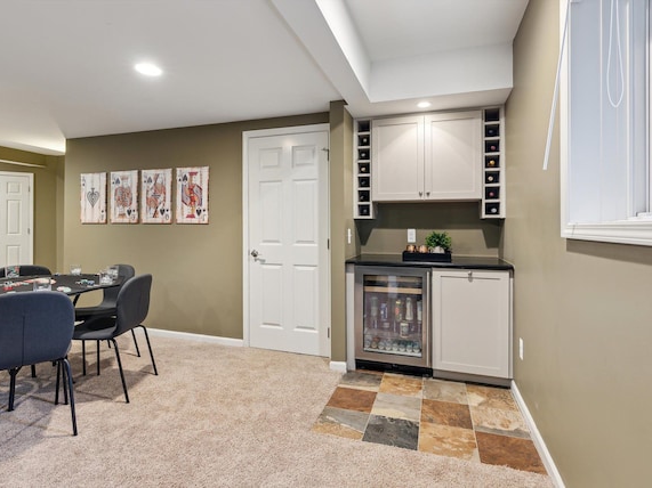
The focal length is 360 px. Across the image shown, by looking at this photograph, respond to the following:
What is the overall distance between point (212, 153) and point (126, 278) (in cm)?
151

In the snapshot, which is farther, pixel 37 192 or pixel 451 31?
pixel 37 192

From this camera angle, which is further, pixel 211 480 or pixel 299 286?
pixel 299 286

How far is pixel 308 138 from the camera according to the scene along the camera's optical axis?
132 inches

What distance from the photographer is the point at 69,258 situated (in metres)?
4.31

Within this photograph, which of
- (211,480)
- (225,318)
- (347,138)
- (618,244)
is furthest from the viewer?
(225,318)

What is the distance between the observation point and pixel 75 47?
2.19 meters

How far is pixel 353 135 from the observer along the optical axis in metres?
3.20

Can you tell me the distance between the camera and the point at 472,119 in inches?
115

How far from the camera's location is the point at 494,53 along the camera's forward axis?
8.28ft

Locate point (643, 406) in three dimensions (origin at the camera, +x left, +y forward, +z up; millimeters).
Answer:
(-837, 946, -430)

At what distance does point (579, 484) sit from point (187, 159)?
3.92m

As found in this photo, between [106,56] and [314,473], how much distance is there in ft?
9.11

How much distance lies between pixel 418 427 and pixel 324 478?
71 centimetres

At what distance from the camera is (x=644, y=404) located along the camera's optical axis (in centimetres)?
94

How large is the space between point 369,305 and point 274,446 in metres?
1.39

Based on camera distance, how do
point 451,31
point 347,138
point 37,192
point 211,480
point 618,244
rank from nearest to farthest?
point 618,244 < point 211,480 < point 451,31 < point 347,138 < point 37,192

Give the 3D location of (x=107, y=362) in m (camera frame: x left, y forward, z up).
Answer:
(1.91, 3.09, -1.03)

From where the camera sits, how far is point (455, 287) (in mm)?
2727

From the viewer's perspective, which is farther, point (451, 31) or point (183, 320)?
point (183, 320)

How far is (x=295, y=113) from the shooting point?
3.38m

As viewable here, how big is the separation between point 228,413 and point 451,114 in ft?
9.21

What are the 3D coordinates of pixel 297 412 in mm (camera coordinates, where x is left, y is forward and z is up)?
(186, 2295, -1088)
